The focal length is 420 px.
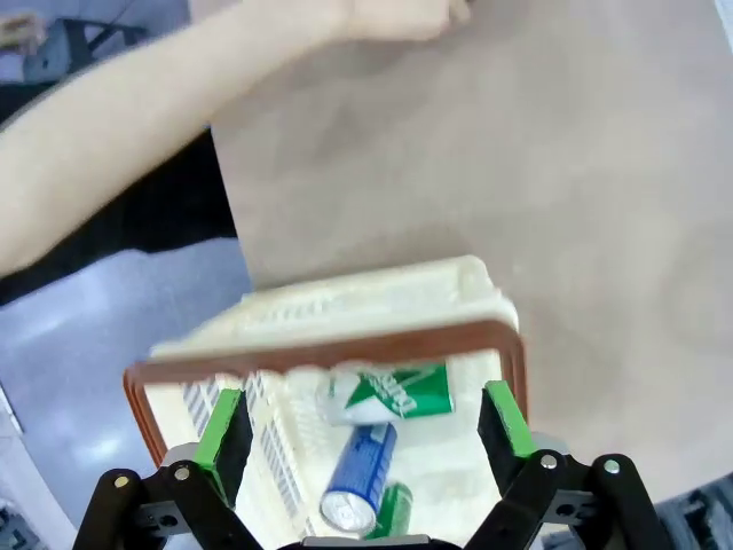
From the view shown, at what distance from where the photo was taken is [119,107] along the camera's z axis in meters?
0.195

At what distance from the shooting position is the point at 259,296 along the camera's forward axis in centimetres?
41.6

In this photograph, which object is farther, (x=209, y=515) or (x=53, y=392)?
(x=53, y=392)

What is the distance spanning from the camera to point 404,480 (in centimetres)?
45.7

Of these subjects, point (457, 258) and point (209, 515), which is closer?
point (209, 515)

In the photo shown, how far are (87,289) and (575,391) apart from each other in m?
1.829

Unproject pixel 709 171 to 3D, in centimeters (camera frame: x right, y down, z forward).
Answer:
(35.9, -11.7, 31.5)

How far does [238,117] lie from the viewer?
39.3 cm

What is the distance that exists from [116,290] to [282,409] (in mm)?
1395

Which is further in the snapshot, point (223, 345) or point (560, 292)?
point (560, 292)

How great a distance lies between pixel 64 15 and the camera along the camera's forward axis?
122.1cm

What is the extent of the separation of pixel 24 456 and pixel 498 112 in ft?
10.715

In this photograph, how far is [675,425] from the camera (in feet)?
1.254

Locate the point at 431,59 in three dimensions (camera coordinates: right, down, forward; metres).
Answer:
(0.062, -0.209, 0.347)

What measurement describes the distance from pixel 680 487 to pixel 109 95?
0.723 meters

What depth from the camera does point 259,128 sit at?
1.286 feet

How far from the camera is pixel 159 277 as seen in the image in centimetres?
143.6
